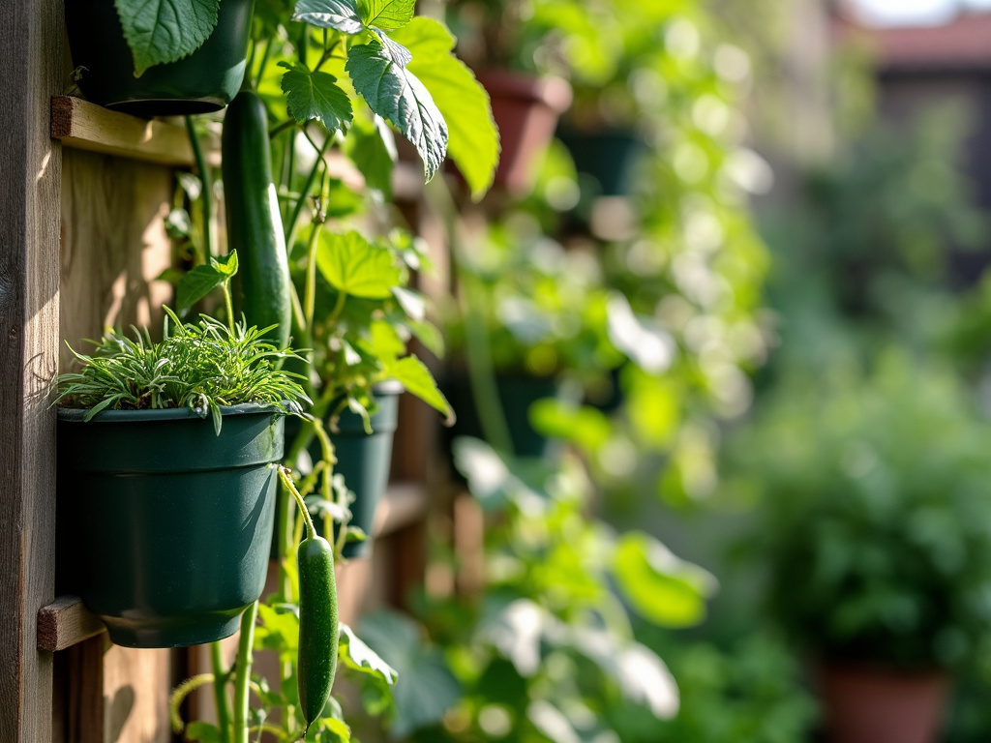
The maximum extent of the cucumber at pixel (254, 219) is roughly 17.5 cm.
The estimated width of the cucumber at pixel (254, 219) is 3.7 cm.
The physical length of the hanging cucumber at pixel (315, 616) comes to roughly 17.0 cm.
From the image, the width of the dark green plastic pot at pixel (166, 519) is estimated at 15.4 cm.
